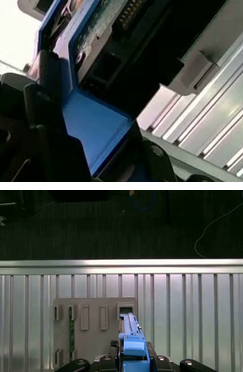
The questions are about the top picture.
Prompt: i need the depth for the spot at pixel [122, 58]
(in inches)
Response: 5.1

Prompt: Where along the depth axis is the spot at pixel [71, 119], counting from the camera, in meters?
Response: 0.129

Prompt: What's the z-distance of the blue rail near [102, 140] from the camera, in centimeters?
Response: 13.4

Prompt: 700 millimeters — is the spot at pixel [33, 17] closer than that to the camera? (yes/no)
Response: yes

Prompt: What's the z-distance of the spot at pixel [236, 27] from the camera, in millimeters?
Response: 389

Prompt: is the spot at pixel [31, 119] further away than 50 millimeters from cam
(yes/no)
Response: yes

